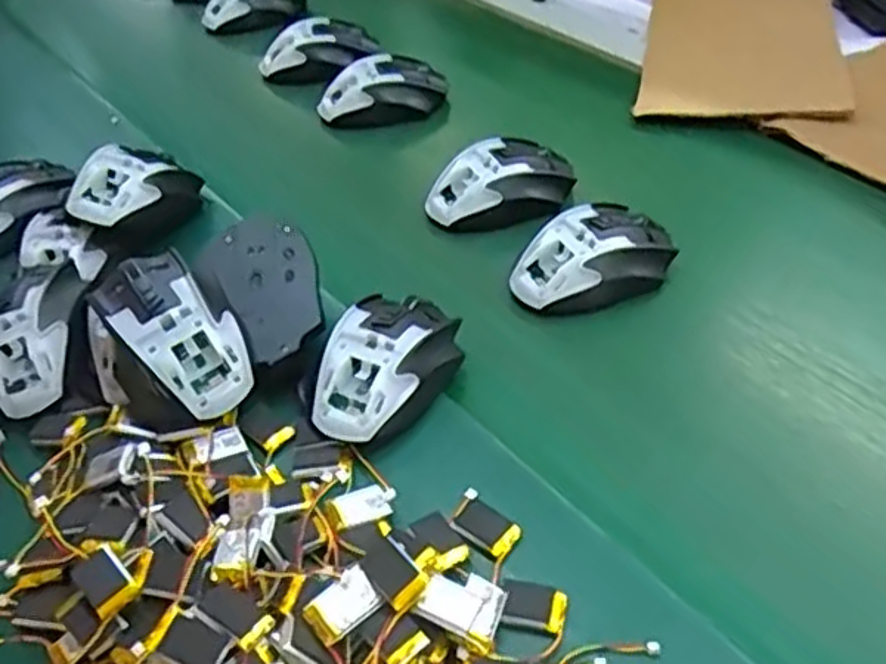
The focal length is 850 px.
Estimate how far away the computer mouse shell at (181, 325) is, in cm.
48.9
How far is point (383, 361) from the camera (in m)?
0.484
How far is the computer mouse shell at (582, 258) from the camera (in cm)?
57.3
